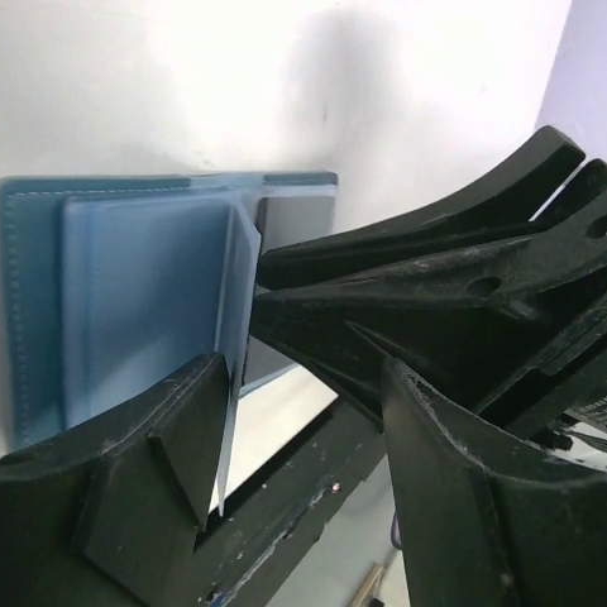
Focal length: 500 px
range to the small blue soft bifold wallet @ (28, 318) from gripper tips: 0.076 m
